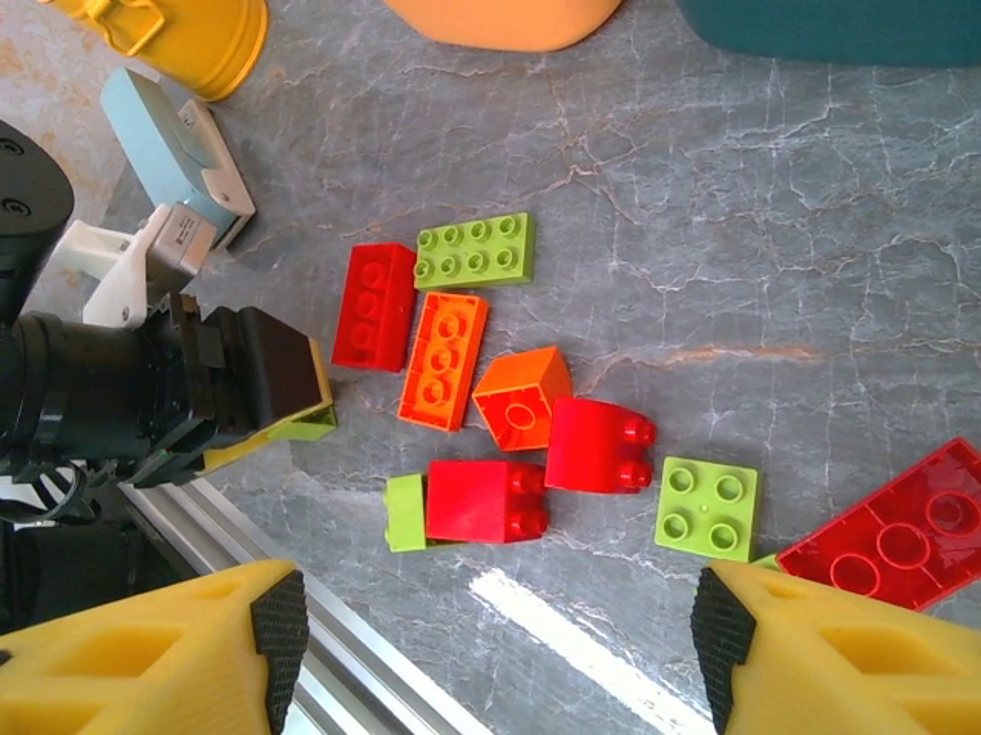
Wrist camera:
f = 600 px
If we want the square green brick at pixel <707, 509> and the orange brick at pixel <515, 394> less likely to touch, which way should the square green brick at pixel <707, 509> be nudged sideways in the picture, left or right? right
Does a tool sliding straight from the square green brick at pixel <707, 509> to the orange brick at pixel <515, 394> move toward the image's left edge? yes
